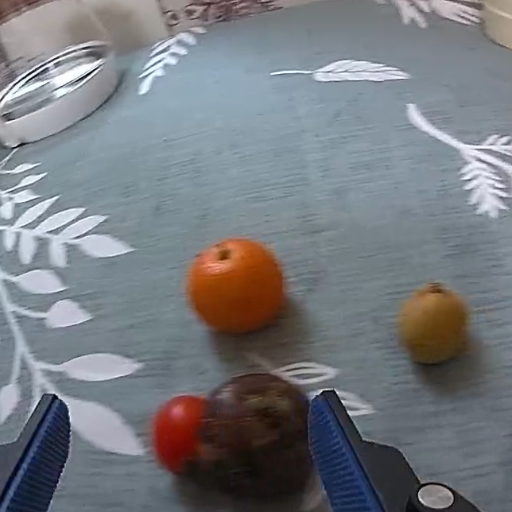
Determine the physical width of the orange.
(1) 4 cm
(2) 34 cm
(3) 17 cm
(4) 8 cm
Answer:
(1) 4 cm
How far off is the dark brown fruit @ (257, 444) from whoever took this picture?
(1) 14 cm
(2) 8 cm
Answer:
(1) 14 cm
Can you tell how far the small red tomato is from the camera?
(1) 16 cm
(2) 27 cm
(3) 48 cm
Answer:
(1) 16 cm
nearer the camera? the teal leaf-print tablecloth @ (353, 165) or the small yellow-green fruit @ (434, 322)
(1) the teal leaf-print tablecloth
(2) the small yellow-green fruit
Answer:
(2) the small yellow-green fruit
